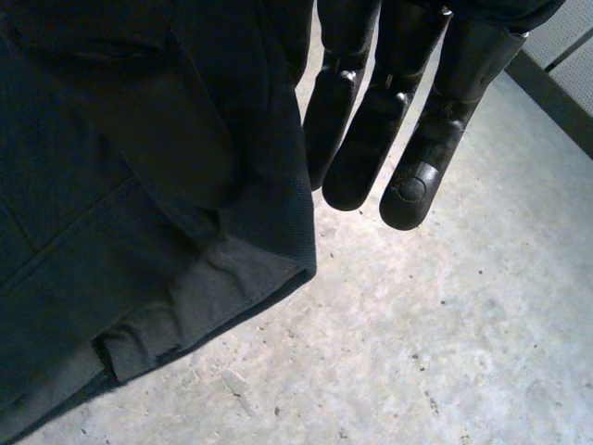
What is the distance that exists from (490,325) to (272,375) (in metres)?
0.445

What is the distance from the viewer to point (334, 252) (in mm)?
672

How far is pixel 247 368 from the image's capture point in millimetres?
539

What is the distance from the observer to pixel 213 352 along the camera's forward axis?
0.536 meters

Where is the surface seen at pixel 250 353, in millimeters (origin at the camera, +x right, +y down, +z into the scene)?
(-64, 202, 550)

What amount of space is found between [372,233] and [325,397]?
1.027ft

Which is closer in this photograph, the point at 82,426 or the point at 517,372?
the point at 82,426

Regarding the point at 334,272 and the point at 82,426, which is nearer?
the point at 82,426

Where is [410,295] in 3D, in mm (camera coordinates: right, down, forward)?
(220, 141, 680)

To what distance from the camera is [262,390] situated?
1.744 feet

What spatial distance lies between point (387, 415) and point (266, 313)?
0.248 meters

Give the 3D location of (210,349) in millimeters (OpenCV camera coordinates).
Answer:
(-121, 192, 537)

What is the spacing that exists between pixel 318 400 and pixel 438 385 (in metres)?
0.221

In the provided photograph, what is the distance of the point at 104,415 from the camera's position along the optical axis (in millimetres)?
464

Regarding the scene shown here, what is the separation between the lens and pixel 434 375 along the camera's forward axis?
0.623 m

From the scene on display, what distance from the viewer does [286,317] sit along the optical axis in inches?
23.28

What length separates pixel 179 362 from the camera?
518 millimetres

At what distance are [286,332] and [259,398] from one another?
0.339 feet

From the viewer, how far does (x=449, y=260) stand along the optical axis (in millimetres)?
747

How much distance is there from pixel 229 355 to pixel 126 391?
0.143 metres
